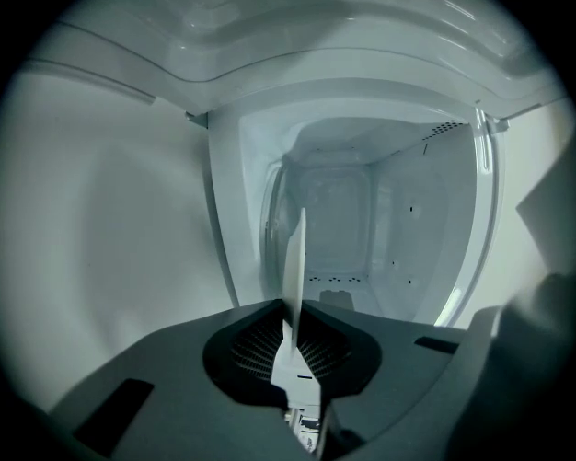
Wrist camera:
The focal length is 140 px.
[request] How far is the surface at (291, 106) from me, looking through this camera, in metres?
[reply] Roughly 0.073 metres
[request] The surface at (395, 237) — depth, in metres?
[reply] Roughly 0.228 metres
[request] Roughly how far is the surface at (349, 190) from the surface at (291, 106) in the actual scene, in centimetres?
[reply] Roughly 26.9 centimetres
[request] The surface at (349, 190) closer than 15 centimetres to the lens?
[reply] No
